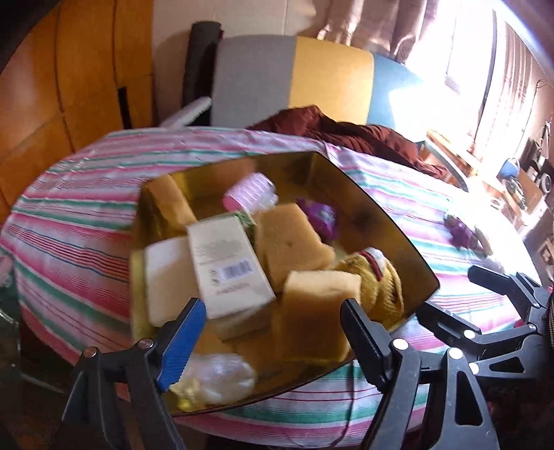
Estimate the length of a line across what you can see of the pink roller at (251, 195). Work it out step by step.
Actual size ≈ 7.2 cm
Edges: (226, 210), (272, 183)
Size in pixels = √((272 − 226)² + (210 − 183)²) = 53 px
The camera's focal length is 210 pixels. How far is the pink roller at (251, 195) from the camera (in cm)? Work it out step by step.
Depth = focal length × actual size / size in pixels = 210 × 7.2 / 53 = 28.5 cm
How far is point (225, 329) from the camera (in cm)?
15.5
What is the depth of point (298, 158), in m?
0.318
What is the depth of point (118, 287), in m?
0.196
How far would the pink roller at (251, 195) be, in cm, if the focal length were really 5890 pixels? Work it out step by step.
Depth = focal length × actual size / size in pixels = 5890 × 7.2 / 53 = 800.2 cm
